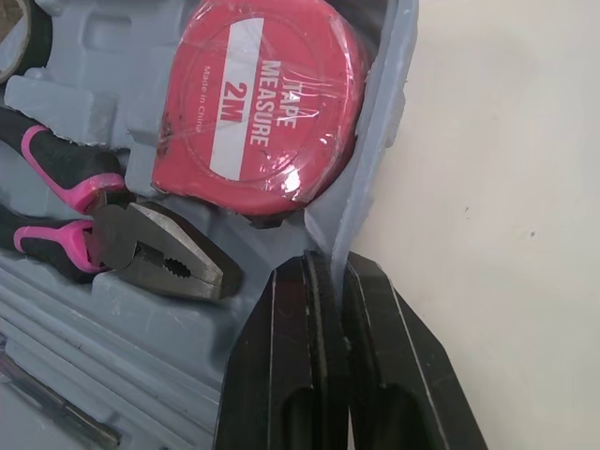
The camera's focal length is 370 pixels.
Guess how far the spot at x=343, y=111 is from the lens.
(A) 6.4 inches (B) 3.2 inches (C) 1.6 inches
(B) 3.2 inches
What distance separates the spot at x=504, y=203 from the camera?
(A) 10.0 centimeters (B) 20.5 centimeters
(A) 10.0 centimeters
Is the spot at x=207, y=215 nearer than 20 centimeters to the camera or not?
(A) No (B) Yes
(B) Yes
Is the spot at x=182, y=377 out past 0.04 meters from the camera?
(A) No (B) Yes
(B) Yes
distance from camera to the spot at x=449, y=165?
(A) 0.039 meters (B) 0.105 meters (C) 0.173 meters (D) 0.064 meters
(B) 0.105 meters
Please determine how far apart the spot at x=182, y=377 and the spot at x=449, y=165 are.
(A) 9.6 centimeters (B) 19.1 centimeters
(A) 9.6 centimeters
